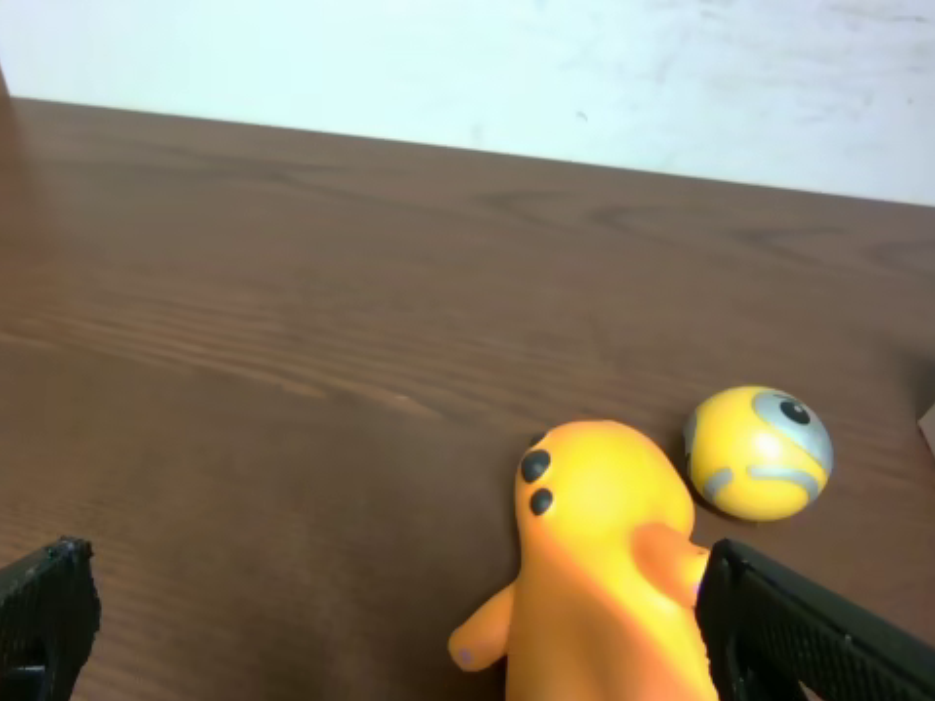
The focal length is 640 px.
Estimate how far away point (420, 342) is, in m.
0.375
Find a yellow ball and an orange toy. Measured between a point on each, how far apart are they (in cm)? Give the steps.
Yellow ball: at (756, 436), depth ~ 25.5 cm
Orange toy: at (590, 623), depth ~ 18.8 cm
Offset in the image plane ~ 10.0 cm
Depth offset = 25.5 - 18.8 = 6.7 cm
Distance = sqrt(offset in the image plane**2 + depth offset**2) = sqrt(10.0**2 + 6.7**2) = 12.0 cm
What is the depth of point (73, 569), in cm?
9.1
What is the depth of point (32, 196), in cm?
50.0
